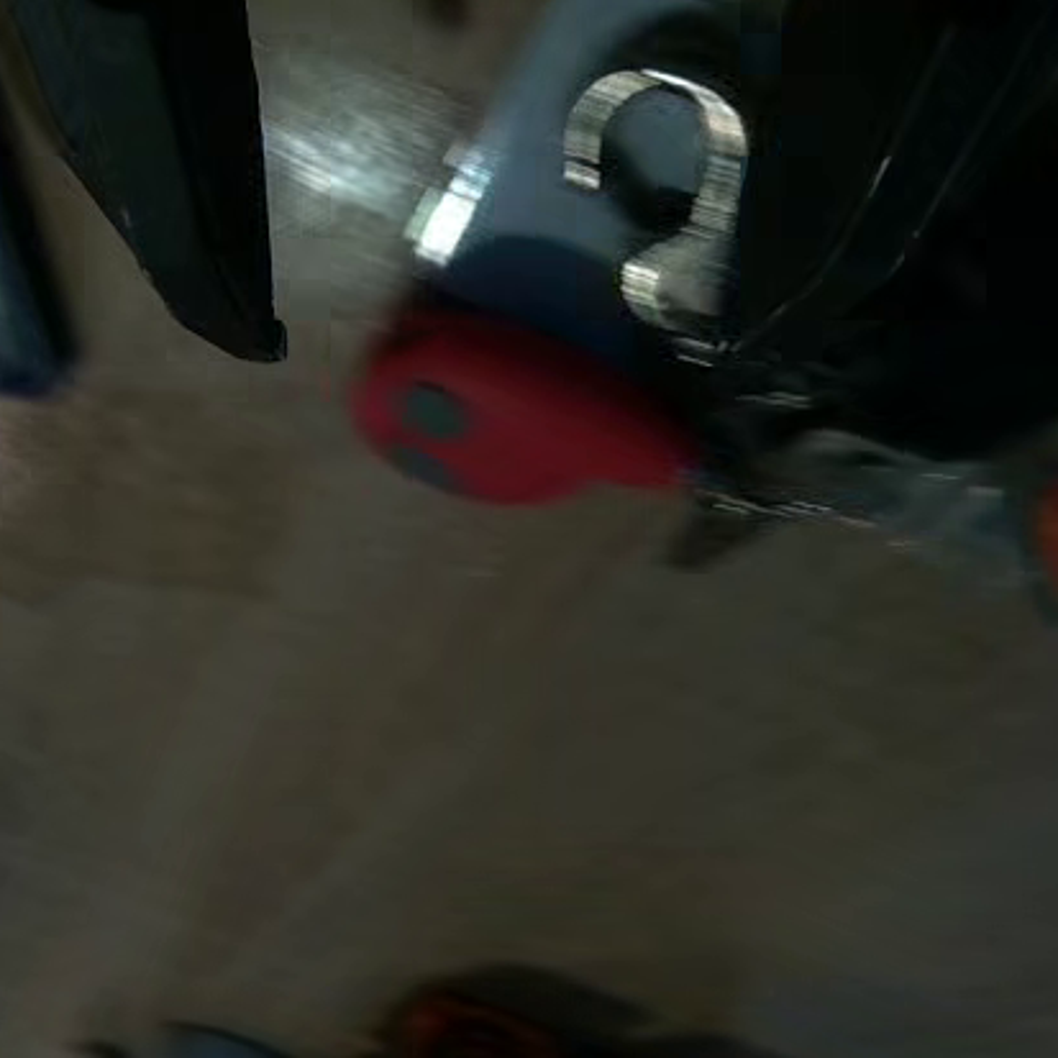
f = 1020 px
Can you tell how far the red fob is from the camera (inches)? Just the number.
6.0

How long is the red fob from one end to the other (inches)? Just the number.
2.0

